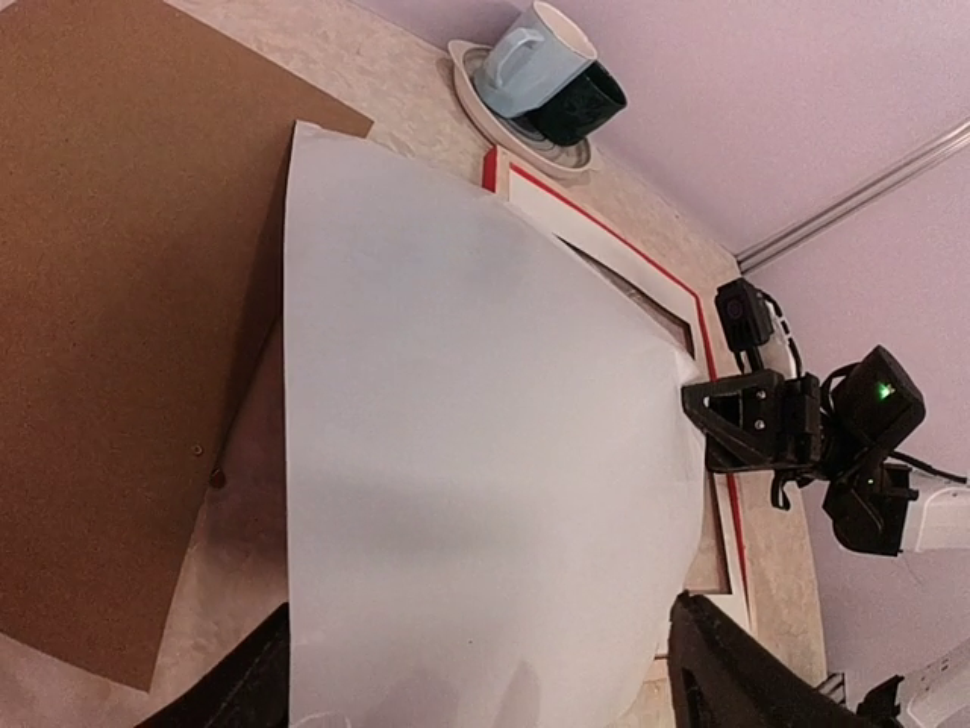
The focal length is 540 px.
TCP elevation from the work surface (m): 0.169
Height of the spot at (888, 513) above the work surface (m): 0.175
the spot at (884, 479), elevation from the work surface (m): 0.179
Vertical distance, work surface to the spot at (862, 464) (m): 0.166
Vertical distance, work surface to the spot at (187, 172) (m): 0.000
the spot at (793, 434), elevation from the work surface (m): 0.143
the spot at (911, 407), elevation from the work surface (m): 0.222
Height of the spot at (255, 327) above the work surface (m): 0.000
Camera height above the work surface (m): 0.253
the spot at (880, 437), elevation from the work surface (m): 0.190
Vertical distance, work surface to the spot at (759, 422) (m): 0.126
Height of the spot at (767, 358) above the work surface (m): 0.133
